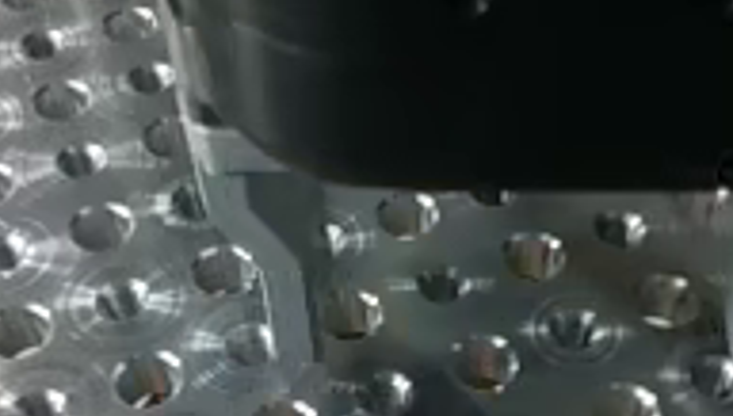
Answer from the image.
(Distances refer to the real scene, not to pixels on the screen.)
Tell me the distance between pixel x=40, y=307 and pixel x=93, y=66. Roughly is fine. 5 cm
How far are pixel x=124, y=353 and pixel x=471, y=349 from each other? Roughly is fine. 5 cm
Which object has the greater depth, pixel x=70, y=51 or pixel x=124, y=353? pixel x=70, y=51
